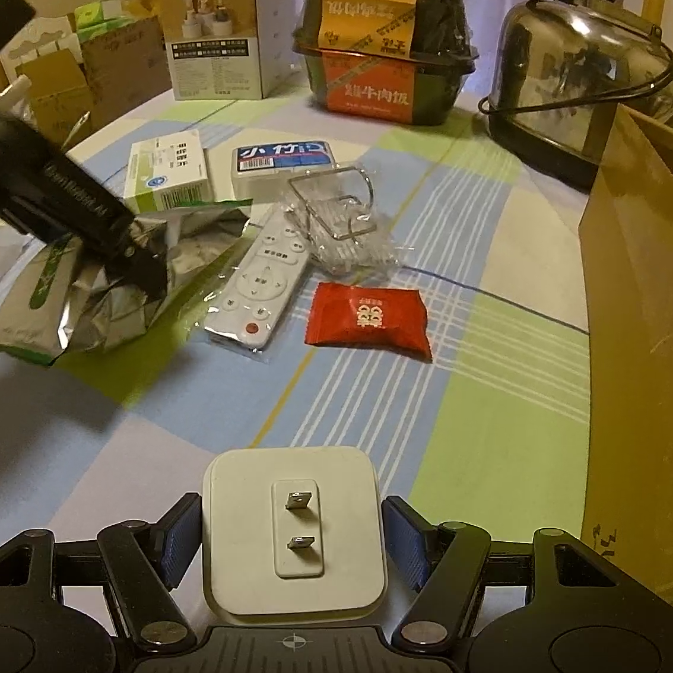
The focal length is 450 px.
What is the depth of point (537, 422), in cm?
21.3
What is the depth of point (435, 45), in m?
0.321
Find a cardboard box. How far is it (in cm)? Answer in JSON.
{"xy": [668, 497], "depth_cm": 10.8}
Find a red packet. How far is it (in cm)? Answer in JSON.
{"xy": [388, 318], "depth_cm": 23.5}
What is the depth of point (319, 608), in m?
0.109
